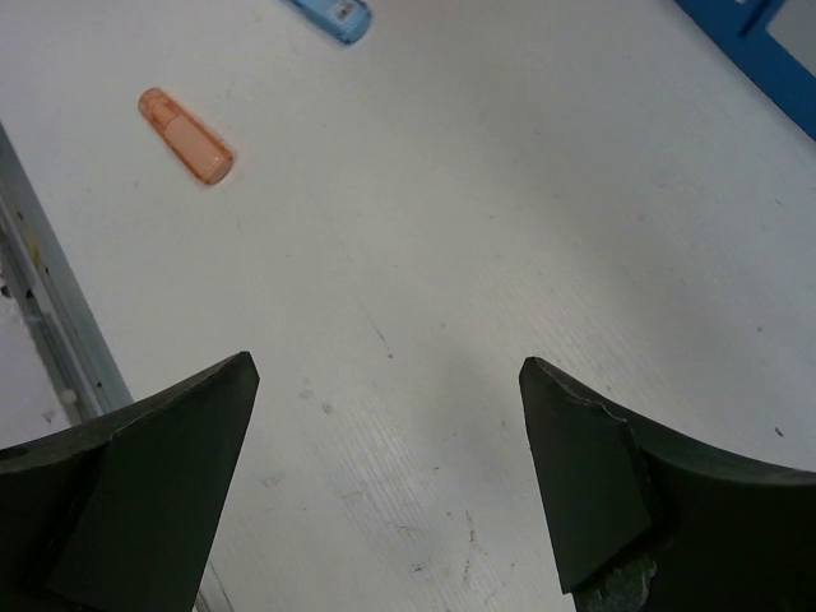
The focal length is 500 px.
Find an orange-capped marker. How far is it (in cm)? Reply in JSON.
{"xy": [208, 158], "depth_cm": 31.3}
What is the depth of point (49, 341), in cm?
33.5
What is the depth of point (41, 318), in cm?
33.9
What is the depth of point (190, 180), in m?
0.329
